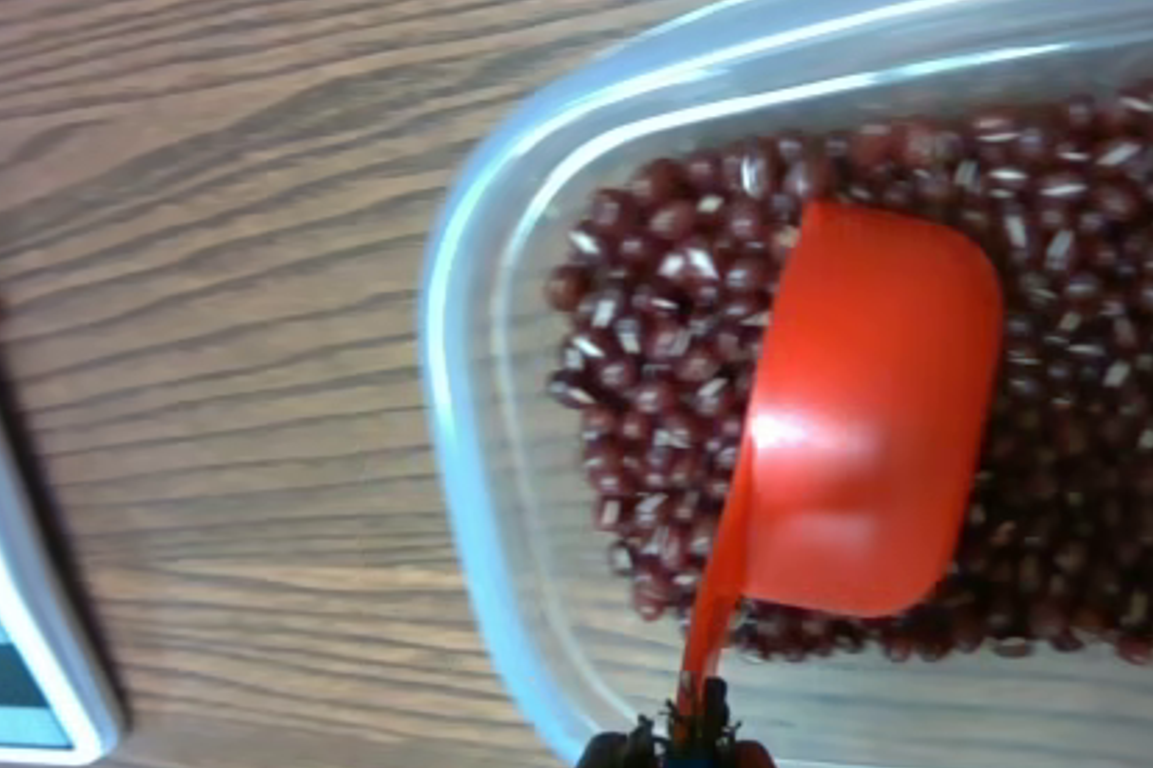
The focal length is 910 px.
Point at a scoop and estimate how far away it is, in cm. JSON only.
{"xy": [884, 343], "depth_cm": 12.3}
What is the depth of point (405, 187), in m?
0.202
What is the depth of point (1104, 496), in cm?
15.2
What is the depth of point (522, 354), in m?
0.201
